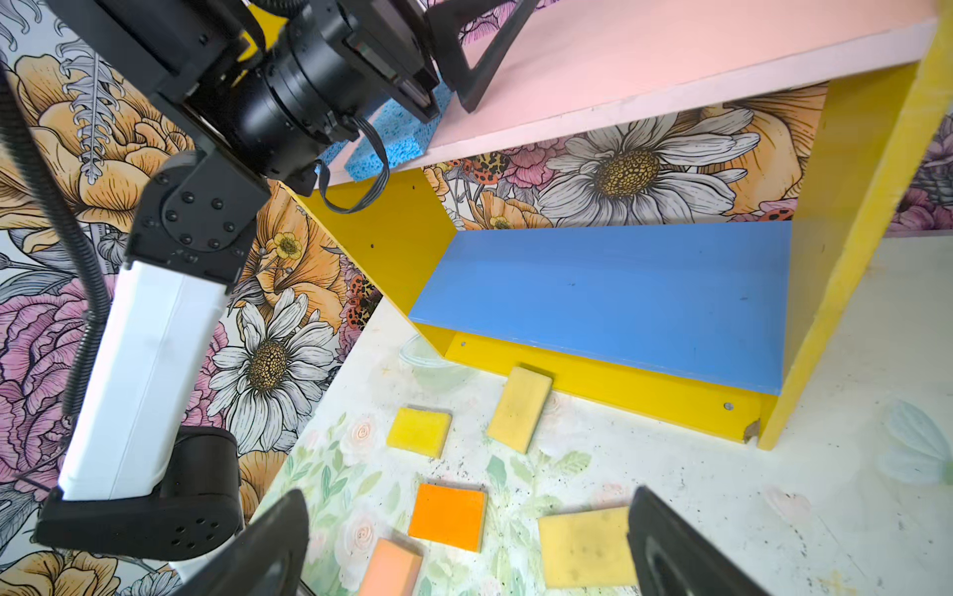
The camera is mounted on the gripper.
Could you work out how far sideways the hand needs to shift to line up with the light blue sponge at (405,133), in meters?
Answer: 0.05 m to the left.
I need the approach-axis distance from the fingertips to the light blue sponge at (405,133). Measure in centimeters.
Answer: 24 cm.
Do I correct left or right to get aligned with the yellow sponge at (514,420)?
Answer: Right.
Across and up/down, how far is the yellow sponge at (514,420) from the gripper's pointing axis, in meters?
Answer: 0.08 m to the right; 0.28 m down.
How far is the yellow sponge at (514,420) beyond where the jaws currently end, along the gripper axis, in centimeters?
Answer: 33 cm.
